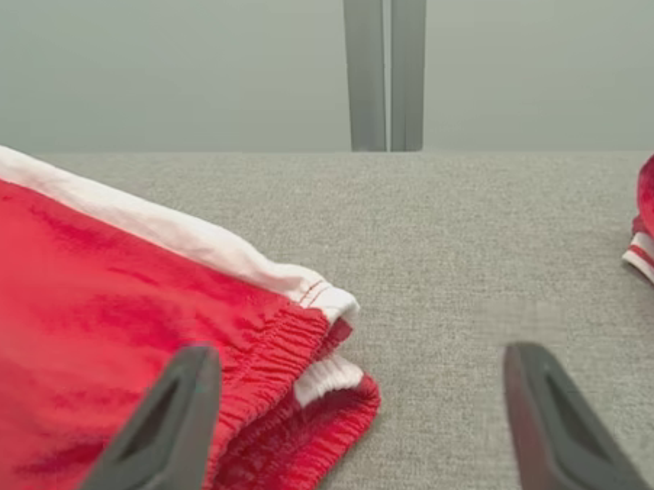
(1) Need to know how much deeper point (605, 160) is than point (356, 328). Measure in cm. Answer in a sentence.
Solution: That's about 15 centimeters.
(2) closer one? point (6, 108) / point (479, 232)
Answer in a sentence.
Solution: Point (479, 232) is closer to the camera.
(3) If I'm looking through this camera, how far away is point (100, 205), in cm? Tell me briefly.
Solution: 27 centimeters, roughly.
(4) Give the 3D distance separating point (6, 108) and point (356, 328). Measure in cm. Tell me briefly.
Solution: 65 centimeters
(5) What's the range from the camera to point (257, 26), in cm? Tell me briefly.
Solution: Depth: 71 centimeters.
